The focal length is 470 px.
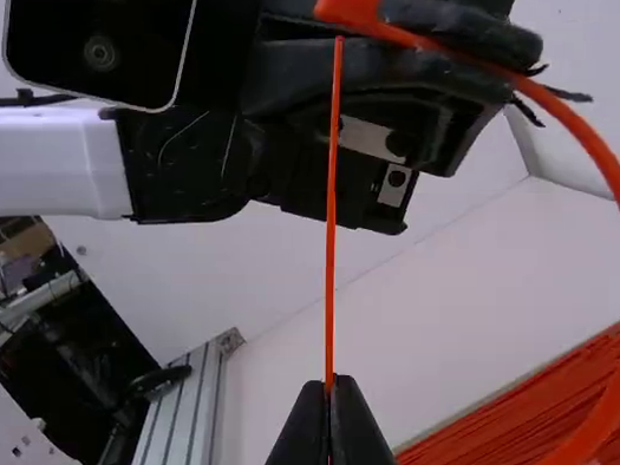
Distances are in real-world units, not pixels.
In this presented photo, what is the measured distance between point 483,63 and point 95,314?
1.982 metres

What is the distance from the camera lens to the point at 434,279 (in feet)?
2.363

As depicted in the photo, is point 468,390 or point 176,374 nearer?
point 468,390

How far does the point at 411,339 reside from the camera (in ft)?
2.038

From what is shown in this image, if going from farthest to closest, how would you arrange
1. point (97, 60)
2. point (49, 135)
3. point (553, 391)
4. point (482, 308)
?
point (482, 308) → point (553, 391) → point (49, 135) → point (97, 60)

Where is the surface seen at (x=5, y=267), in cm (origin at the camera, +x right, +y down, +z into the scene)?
(-153.0, 17.5, 236.5)

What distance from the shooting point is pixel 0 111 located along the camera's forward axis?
0.234 meters

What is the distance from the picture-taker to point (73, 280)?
1646mm

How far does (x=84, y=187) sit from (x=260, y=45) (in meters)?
0.143

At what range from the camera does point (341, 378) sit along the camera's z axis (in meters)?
0.089

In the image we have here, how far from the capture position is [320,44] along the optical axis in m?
0.091

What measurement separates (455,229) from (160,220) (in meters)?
0.679

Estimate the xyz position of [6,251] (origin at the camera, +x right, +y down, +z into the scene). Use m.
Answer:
(-1.582, 0.102, 2.456)

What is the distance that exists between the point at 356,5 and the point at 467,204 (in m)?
0.834

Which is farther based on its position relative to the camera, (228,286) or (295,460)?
(228,286)

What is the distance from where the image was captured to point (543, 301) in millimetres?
551

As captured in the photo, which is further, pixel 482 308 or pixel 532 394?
pixel 482 308

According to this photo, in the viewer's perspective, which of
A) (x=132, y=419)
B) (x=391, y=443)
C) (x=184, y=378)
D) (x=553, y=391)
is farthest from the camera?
(x=132, y=419)

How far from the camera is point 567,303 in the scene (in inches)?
20.73

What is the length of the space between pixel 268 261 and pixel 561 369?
1.655ft

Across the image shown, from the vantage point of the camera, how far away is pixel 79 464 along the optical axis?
0.376 metres

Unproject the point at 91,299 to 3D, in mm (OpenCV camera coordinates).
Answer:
(-832, 255, 1790)

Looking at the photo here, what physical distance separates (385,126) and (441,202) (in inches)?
29.49
